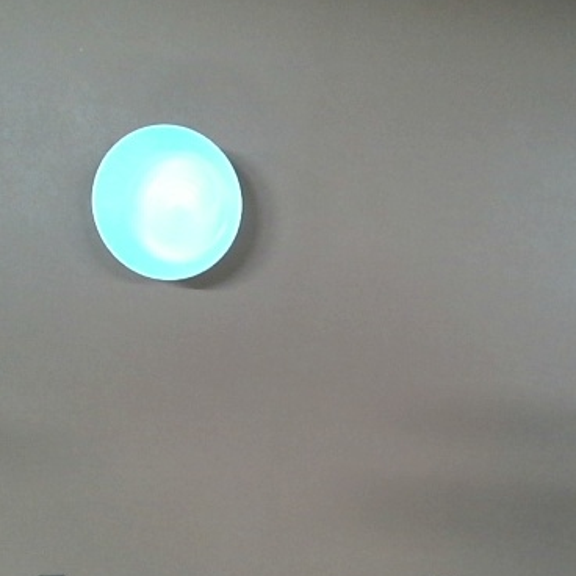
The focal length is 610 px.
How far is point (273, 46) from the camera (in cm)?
49.9
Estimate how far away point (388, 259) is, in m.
0.525
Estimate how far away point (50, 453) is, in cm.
56.5
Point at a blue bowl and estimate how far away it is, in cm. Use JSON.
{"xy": [166, 202], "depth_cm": 51.9}
